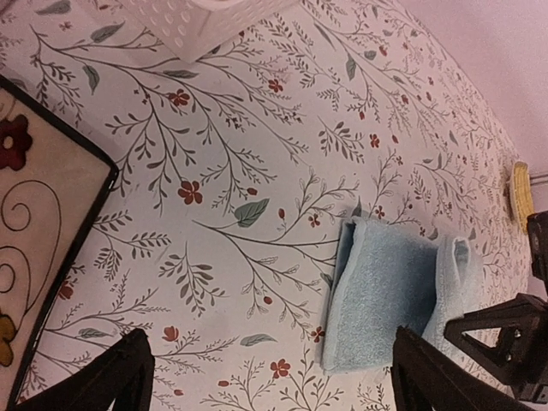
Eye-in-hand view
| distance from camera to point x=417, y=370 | 7.2 cm |
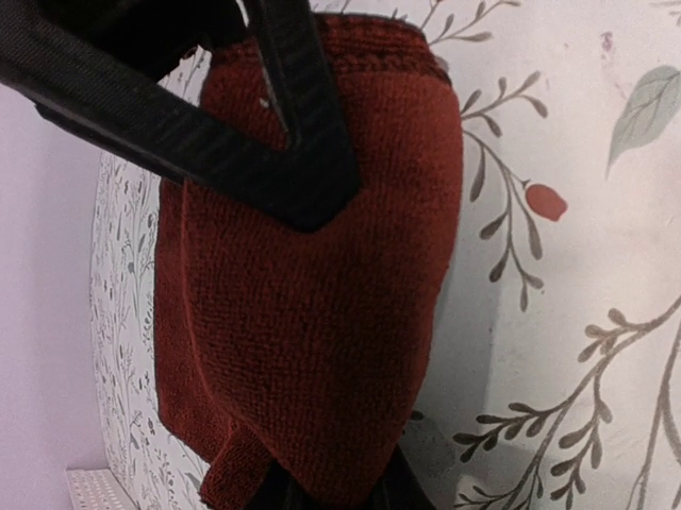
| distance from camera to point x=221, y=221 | 6.5 cm |
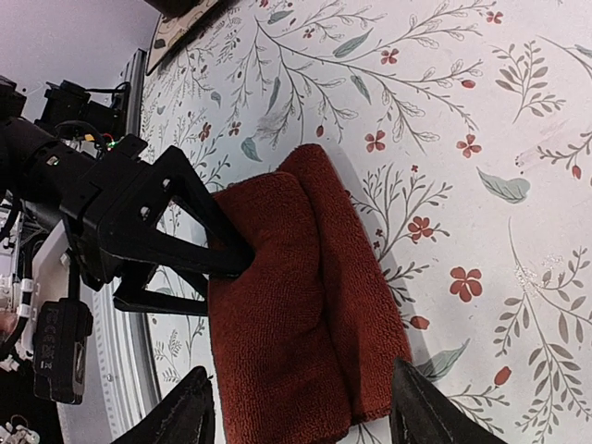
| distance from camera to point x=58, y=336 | 11.2 cm |
